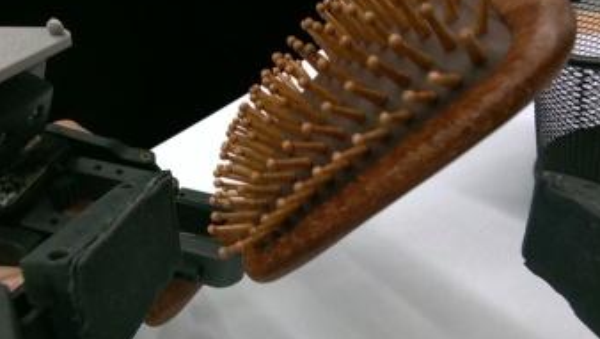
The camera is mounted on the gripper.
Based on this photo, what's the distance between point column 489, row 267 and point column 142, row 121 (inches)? 48.9 in.
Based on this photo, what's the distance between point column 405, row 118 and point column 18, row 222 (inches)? 6.1 in.
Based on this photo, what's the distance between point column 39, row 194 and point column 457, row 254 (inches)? 8.3 in.
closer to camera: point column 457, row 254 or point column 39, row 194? Point column 39, row 194.
